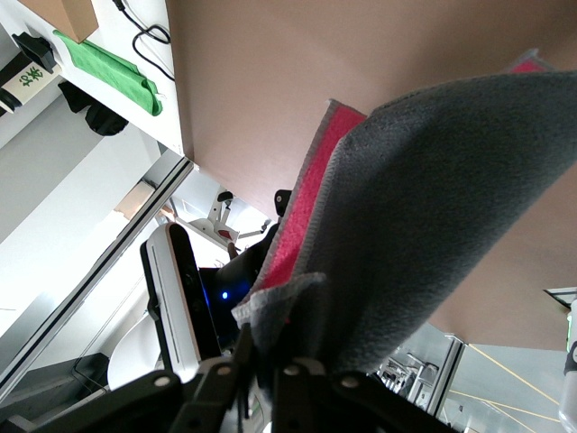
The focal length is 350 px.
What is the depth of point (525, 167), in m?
0.15
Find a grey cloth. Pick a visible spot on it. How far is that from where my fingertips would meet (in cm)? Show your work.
Where the fingertips would meet: at (267, 344), depth ≈ 16.4 cm
Grey cloth: at (429, 180), depth ≈ 16.1 cm
Forward = object depth - fingertip depth = 16.1 - 16.4 = -0.3 cm
Right of the fingertips ≈ 7.5 cm
Down from the fingertips ≈ -7.7 cm
Straight-line distance = √(forward² + right² + down²) = √((-0.3)² + 7.5² + (-7.7)²) = 10.8 cm
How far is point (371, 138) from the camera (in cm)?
16.5
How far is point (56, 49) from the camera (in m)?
1.04
